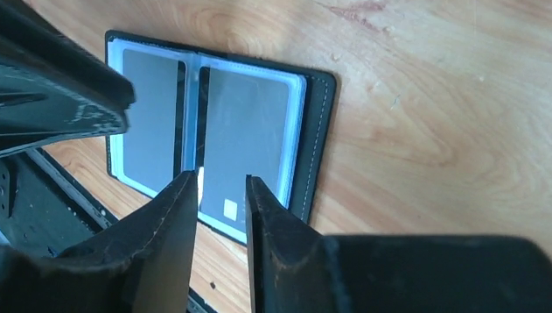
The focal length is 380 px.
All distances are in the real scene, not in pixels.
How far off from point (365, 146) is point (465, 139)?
0.127ft

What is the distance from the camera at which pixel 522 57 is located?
13.5 cm

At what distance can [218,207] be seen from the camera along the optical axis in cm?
21.3

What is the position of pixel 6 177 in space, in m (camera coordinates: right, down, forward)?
(-0.269, 0.022, 0.348)

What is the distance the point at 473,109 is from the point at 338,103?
2.05 inches

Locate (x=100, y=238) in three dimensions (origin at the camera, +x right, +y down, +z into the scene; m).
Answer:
(-0.040, 0.019, 0.083)

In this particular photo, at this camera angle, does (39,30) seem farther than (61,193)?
No

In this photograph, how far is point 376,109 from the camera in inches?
6.44

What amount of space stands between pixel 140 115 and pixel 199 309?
0.146 m

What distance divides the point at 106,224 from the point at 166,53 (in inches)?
6.74

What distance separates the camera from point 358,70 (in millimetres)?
163

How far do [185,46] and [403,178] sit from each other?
5.18 inches

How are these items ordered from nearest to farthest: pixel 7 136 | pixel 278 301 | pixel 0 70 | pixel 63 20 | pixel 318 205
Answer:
pixel 278 301
pixel 0 70
pixel 7 136
pixel 318 205
pixel 63 20

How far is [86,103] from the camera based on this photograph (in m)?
0.148

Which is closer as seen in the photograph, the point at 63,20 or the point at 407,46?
the point at 407,46

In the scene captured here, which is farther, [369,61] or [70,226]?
[70,226]

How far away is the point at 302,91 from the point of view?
0.558 feet

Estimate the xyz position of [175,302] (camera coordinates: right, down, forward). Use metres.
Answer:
(-0.028, 0.040, 0.103)

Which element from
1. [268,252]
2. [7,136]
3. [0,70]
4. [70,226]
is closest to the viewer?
[268,252]

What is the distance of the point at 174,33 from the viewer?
0.675ft

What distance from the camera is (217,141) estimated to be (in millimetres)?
200

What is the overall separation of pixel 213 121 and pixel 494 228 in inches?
5.24

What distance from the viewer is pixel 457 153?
0.154m
